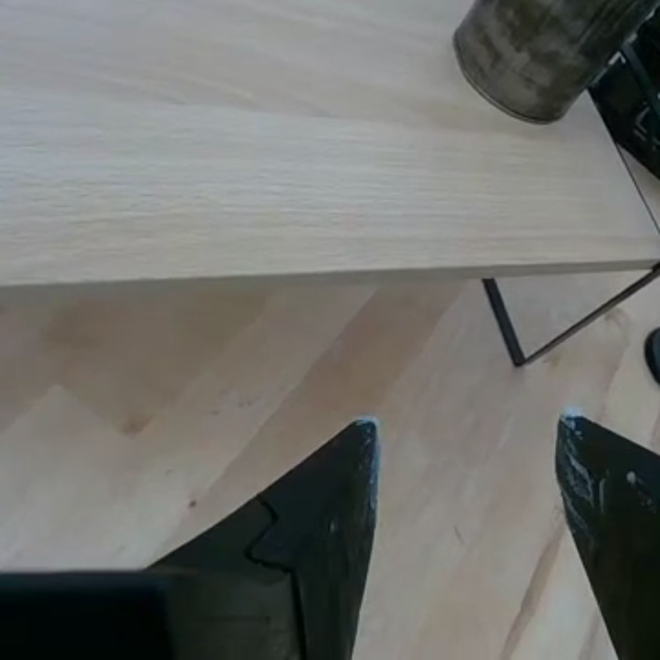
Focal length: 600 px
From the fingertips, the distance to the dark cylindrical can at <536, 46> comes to 23.9 centimetres.
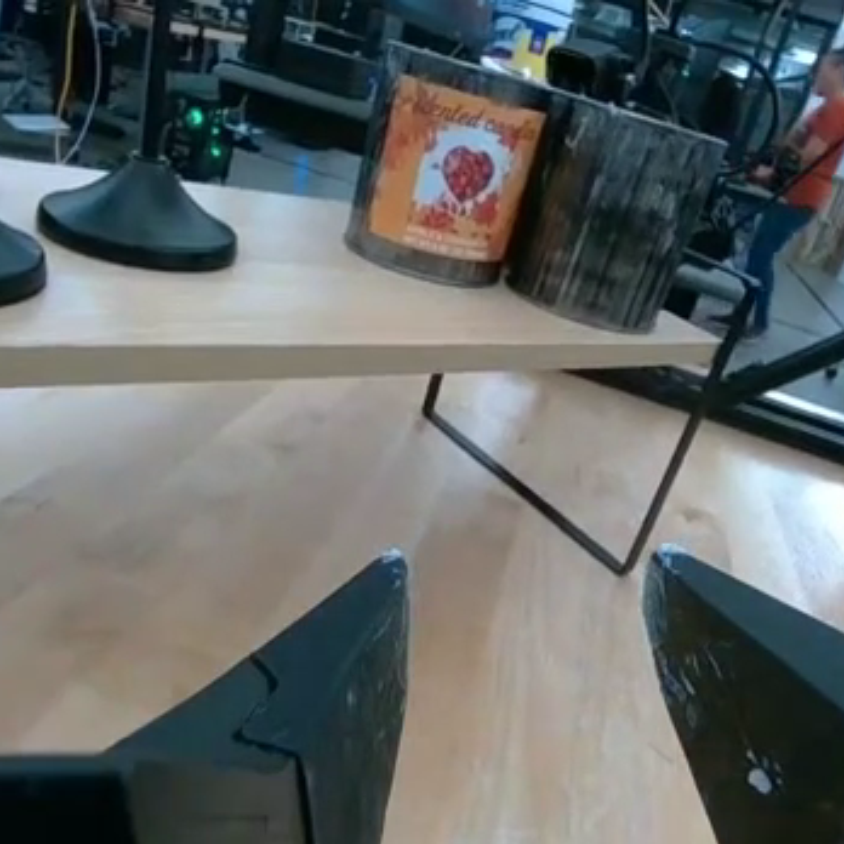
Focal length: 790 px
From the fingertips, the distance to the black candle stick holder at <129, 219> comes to 21.5 centimetres.
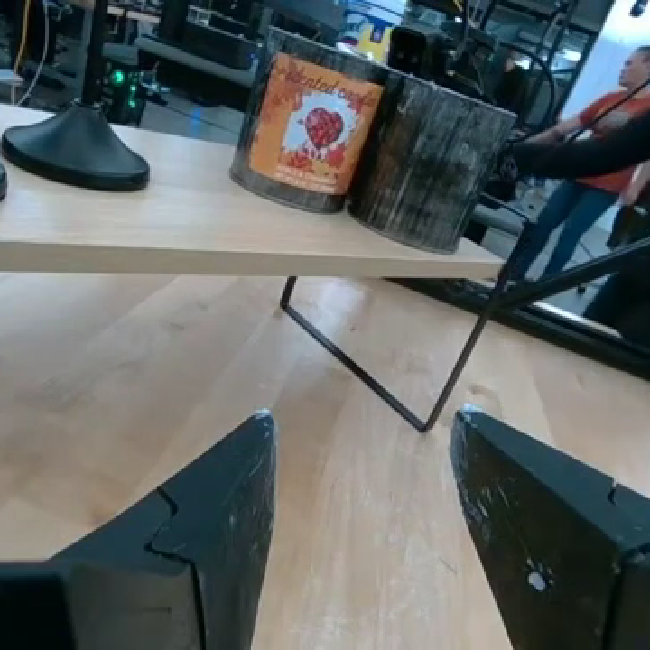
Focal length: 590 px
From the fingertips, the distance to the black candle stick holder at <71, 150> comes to 21.3 centimetres.
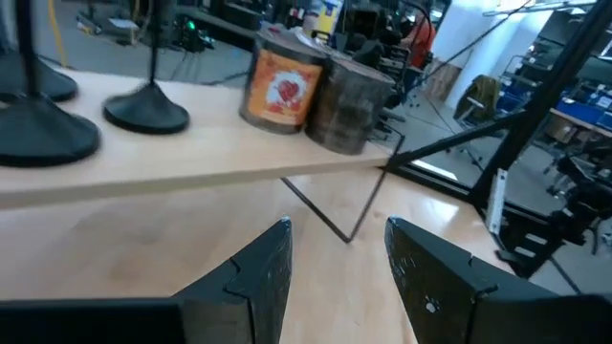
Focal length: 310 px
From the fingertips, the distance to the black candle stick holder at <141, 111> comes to 20.9 centimetres.
